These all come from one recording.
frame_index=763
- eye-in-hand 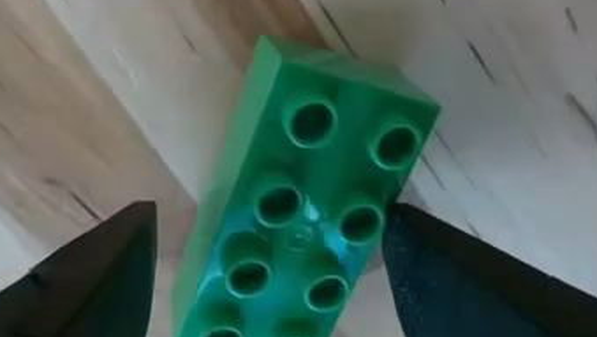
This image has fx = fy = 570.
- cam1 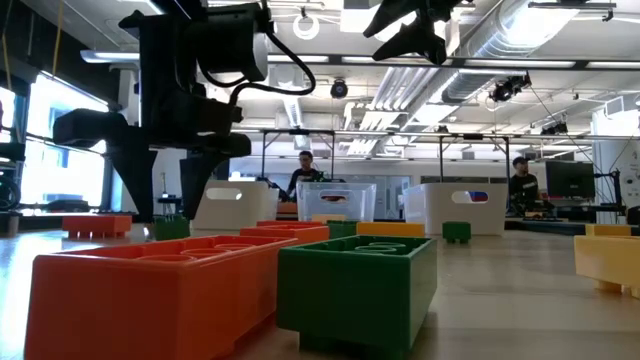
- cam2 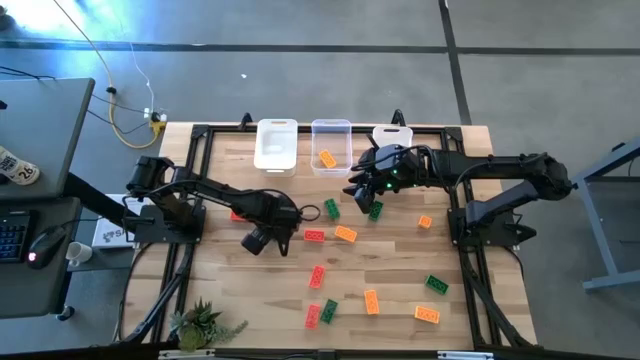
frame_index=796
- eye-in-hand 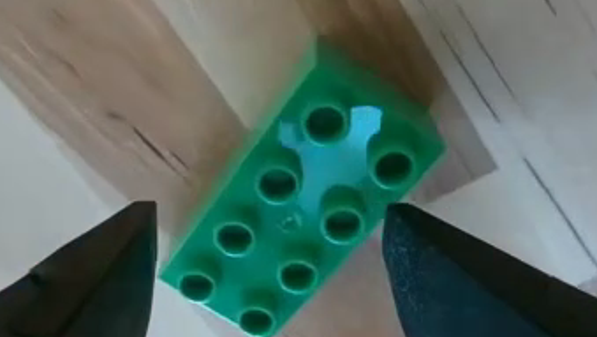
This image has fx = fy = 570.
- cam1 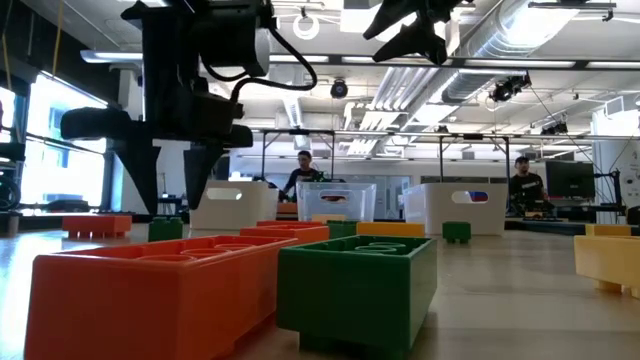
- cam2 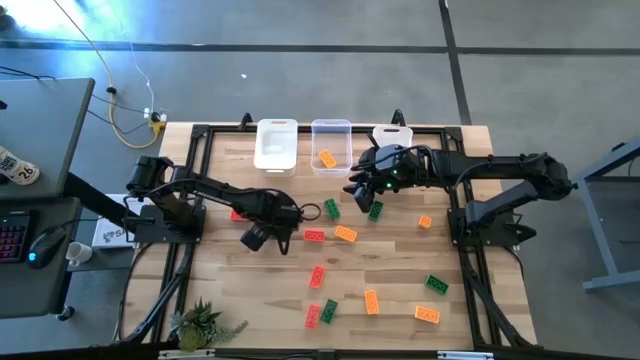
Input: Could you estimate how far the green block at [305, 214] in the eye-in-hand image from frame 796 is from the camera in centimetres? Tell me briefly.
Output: 12.1 cm or so.
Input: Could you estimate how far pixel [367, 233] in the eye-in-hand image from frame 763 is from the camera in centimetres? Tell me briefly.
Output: Somewhere near 10.9 cm.
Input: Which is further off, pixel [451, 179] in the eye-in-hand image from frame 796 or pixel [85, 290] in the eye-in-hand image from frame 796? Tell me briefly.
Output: Pixel [451, 179] in the eye-in-hand image from frame 796 sits farther back.
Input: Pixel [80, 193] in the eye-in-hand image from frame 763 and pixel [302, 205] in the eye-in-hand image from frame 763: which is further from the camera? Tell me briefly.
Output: I think pixel [80, 193] in the eye-in-hand image from frame 763.
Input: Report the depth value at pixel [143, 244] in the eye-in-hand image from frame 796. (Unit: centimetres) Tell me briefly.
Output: Somewhere near 9.1 cm.
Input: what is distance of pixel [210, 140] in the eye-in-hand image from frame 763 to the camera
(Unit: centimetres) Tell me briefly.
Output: I'd estimate 12.7 cm.
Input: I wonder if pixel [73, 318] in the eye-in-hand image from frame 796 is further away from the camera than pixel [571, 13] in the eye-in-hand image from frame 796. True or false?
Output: False
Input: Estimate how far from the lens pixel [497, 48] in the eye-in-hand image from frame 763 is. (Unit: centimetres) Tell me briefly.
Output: I'd say 12.2 cm.
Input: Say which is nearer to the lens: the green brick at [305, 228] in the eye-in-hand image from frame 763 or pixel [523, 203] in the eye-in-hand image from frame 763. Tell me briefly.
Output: The green brick at [305, 228] in the eye-in-hand image from frame 763 is in front.
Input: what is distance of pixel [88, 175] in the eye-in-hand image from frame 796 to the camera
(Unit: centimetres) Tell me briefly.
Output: Around 14.4 cm.
